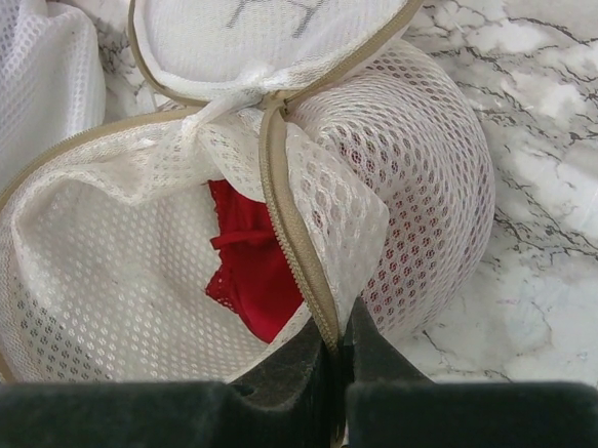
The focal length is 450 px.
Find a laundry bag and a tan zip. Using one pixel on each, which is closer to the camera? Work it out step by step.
Laundry bag: at (313, 179), depth ≈ 12.3 cm
Tan zip: at (98, 132), depth ≈ 17.5 cm
Depths: 12.3 < 17.5
Closer to the camera: laundry bag
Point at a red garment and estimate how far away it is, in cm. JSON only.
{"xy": [252, 287], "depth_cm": 20.4}
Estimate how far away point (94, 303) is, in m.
0.188
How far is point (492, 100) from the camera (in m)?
0.211
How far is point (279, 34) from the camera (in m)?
0.180
